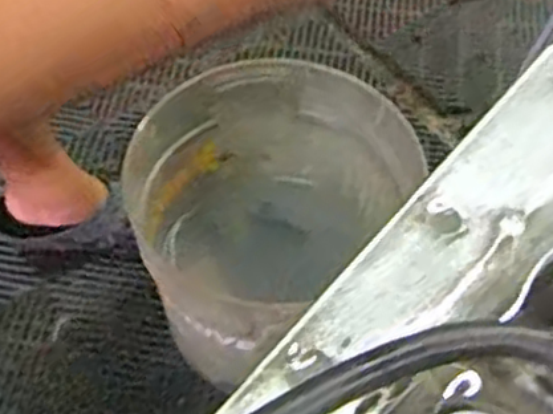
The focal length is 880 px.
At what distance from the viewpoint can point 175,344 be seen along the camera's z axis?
108.4 centimetres

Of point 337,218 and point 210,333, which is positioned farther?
point 337,218

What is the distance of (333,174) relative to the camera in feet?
3.43

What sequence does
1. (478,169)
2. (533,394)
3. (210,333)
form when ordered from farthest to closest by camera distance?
1. (210,333)
2. (478,169)
3. (533,394)

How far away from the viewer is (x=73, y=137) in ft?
4.14

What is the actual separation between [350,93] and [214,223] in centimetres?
27.6

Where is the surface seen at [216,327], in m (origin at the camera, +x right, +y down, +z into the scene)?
(-0.061, 0.123, 0.895)

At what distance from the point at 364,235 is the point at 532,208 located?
83.0cm

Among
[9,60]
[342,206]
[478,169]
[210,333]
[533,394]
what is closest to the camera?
[533,394]

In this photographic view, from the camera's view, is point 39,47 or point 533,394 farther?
point 39,47

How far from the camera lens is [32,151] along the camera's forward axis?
3.180ft

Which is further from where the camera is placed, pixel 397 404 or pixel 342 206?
pixel 342 206

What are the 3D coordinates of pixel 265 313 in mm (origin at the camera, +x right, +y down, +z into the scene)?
(-10, 97, 792)

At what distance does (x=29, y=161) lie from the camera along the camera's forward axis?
0.97 meters

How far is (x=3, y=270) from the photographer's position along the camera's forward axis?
1.14m

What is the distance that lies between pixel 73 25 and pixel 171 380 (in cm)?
85.1

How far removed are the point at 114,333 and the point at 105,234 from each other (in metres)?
0.13

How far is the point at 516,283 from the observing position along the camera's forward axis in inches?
6.77

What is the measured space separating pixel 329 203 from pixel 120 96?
410 millimetres

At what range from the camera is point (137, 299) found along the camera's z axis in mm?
1109

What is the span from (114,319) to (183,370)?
11.4 cm

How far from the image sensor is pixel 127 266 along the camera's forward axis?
1.11m

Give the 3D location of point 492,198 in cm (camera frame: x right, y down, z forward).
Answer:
(4.5, -0.2, 18.2)
